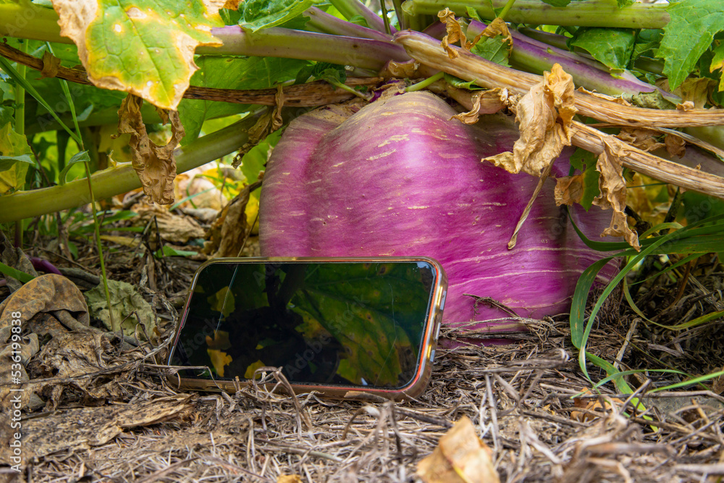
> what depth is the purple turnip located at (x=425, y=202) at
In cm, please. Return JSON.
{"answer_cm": 41}
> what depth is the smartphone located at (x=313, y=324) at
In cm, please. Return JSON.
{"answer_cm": 40}
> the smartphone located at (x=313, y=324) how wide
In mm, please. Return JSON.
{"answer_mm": 73}
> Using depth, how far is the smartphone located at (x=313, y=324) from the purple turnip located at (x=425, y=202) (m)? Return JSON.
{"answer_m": 0.10}
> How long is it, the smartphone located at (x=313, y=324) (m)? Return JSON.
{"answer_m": 0.15}
